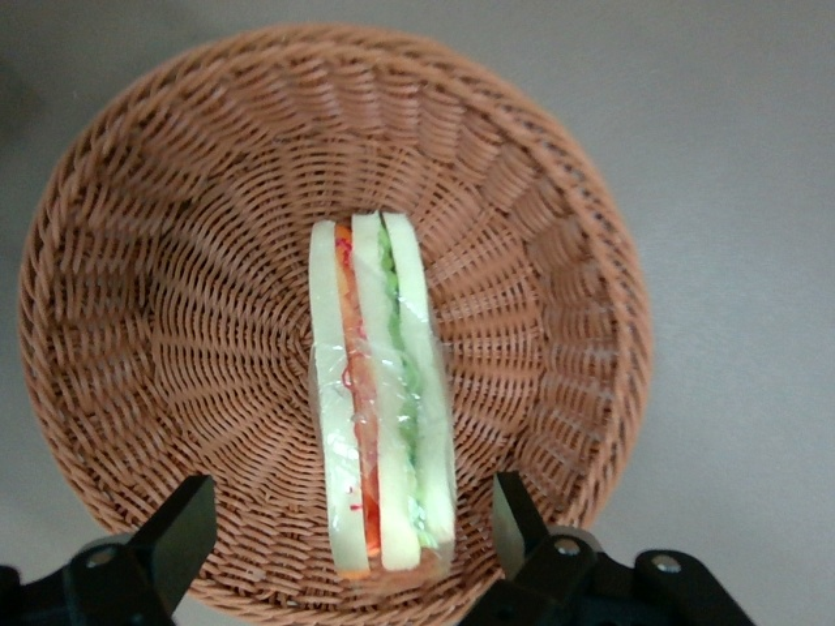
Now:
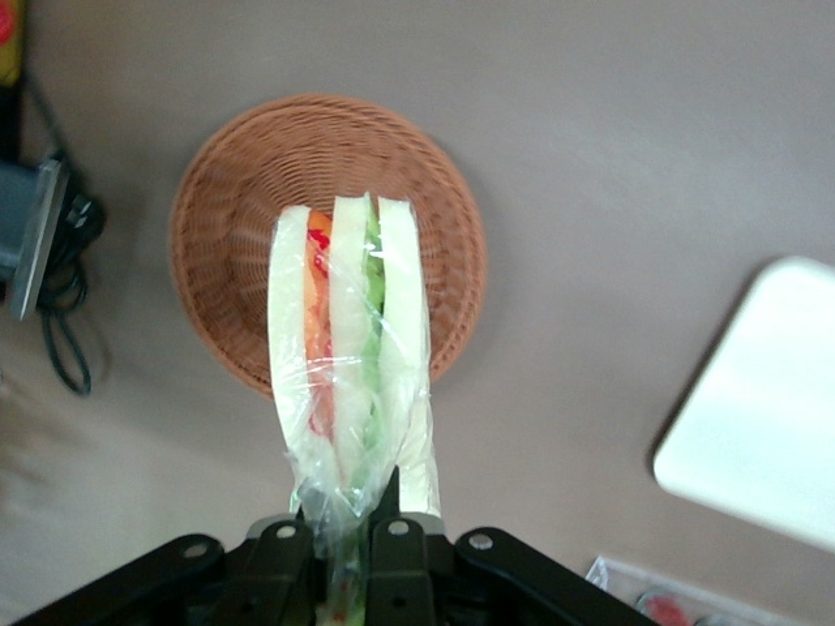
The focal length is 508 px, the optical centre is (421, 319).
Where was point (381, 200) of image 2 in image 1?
moved
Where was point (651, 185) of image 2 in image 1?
out of view
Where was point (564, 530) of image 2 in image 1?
out of view
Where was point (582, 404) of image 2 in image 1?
out of view
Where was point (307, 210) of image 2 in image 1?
moved
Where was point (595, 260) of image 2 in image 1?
[752, 492]
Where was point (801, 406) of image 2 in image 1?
out of view
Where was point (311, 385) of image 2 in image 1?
moved
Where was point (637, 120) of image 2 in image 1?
out of view
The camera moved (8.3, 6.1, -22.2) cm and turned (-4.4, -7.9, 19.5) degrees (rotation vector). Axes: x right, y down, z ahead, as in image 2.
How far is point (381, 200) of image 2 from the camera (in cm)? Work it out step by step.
In image 1: it moved, so can't triangulate
Estimated depth ≈ 16.5 cm
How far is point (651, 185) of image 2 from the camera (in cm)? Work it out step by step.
In image 1: out of view, so can't triangulate
Estimated depth ≈ 46.6 cm
